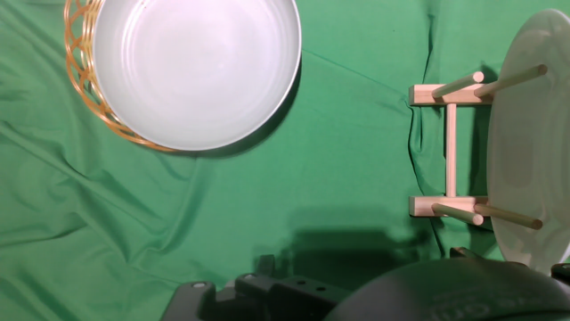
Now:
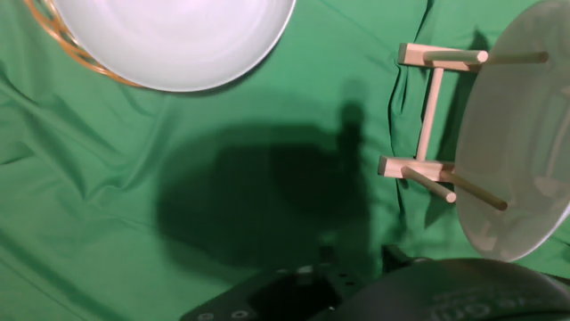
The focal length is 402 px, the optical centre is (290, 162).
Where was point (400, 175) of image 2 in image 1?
[431, 212]
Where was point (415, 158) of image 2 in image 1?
[445, 194]
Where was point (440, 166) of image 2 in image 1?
[472, 199]
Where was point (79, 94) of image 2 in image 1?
[124, 167]
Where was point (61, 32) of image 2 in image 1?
[107, 113]
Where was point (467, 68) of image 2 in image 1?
[479, 99]
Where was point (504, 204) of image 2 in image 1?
[538, 222]
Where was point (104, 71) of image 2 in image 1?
[143, 142]
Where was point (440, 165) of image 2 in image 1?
[472, 198]
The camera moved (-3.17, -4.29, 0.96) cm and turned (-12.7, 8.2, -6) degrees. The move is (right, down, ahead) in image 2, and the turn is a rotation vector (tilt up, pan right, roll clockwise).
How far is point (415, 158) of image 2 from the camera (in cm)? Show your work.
In image 1: (445, 194)
Lens distortion: small
Without the rotation = (445, 194) rotated by (12.7, -8.2, 6) degrees = (383, 118)
Shift in y = 118 - 158 = -40 px
Pixels from centre = 118 - 162 = -44 px
Depth = (focal length * move down - pixels from centre * move ahead) / shift = (402 * (-4.29) - (-44) * 0.96) / (-40) = (-1724.58 - (-42.24)) / (-40) = -1682.34 / (-40) = 42.1 cm
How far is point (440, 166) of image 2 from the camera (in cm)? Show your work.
In image 1: (472, 199)
Lens distortion: small
Without the rotation = (472, 199) rotated by (12.7, -8.2, 6) degrees = (406, 125)
Shift in y = 125 - 166 = -41 px
Pixels from centre = 125 - 162 = -37 px
Depth = (focal length * move down - pixels from centre * move ahead) / shift = (402 * (-4.29) - (-37) * 0.96) / (-41) = (-1724.58 - (-35.52)) / (-41) = -1689.06 / (-41) = 41.2 cm
